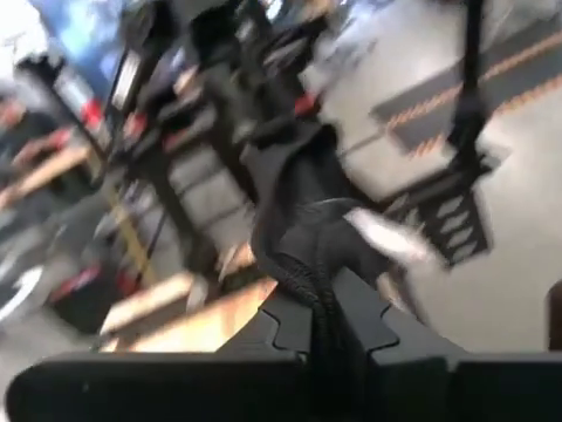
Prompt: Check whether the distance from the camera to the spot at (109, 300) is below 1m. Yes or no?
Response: no

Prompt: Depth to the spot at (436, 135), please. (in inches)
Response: approx. 96.3in

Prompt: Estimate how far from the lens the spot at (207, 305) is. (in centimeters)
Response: approx. 88.2cm

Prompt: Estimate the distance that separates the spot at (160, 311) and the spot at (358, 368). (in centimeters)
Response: approx. 95.9cm

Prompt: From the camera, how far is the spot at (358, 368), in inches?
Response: approx. 2.4in

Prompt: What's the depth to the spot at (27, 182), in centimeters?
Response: approx. 234.2cm

